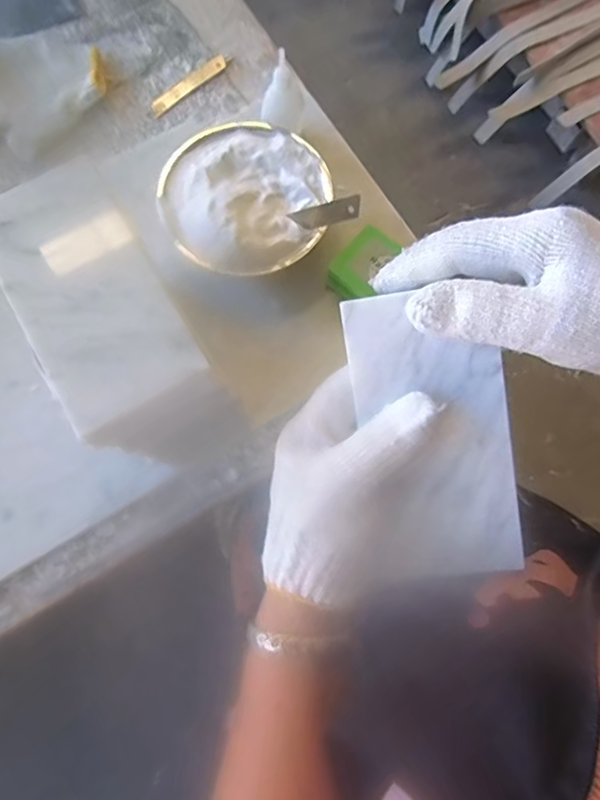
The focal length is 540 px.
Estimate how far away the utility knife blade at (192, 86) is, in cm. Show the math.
Edge pixels: (152, 111), (225, 58)
True span ~ 9.1 cm
Span in the image = sqrt((225 - 152)**2 + (111 - 58)**2) = 90 px
Distance = focal length * true span / span in the image = 540 * 9.1 / 90 = 54.6 cm
